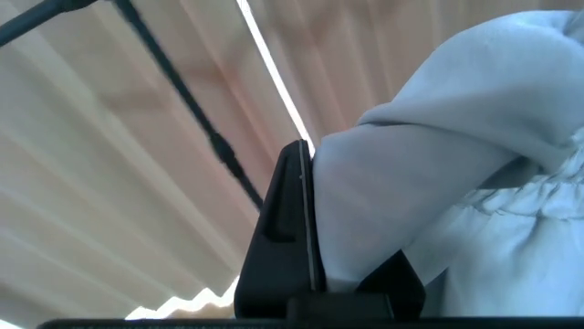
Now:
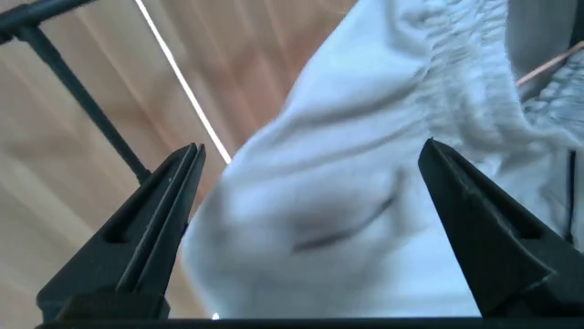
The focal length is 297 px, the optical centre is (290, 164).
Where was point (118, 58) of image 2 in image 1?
[196, 14]
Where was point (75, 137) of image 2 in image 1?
[157, 92]
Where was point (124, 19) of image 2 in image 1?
out of view
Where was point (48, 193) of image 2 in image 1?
[135, 142]
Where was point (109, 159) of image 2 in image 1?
[186, 115]
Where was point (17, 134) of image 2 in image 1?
[111, 87]
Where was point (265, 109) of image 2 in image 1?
[342, 73]
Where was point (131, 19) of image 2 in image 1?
out of view
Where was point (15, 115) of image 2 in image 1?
[108, 69]
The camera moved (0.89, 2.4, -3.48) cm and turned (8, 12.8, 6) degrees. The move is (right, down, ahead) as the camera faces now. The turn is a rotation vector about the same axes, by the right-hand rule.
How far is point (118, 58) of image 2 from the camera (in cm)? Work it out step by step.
In image 1: (196, 14)
Lens distortion: small
Without the rotation = (196, 14) rotated by (-8, -12.8, -6) degrees = (110, 65)
Disparity in x = 110 - 118 = -8 px, too small to triangulate
Estimated depth ≈ 59.4 cm
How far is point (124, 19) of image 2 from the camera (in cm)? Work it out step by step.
In image 1: out of view, so can't triangulate
Estimated depth ≈ 56.0 cm
